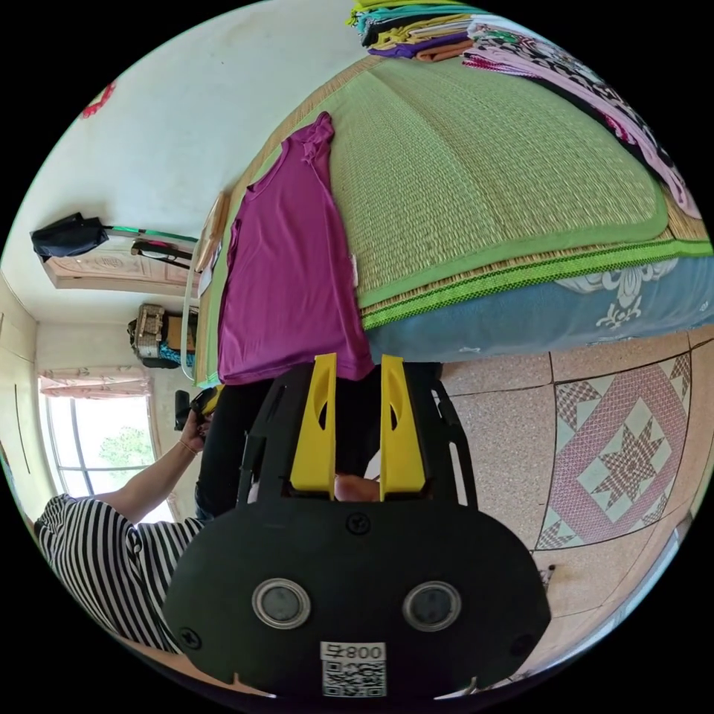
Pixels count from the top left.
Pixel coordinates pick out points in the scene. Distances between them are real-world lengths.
Q: how far away is pixel x=399, y=195 from pixel x=220, y=248
Roughly is fine.
A: about 1.01 m
Q: Give me the range from the camera to pixel x=184, y=356. Roughly is fine.
A: about 0.97 m
Q: How far from pixel x=481, y=483 is pixel x=218, y=443? Roughly is fine.
A: about 0.87 m
Q: please estimate depth for pixel x=255, y=275
Roughly is fine.
A: about 0.43 m
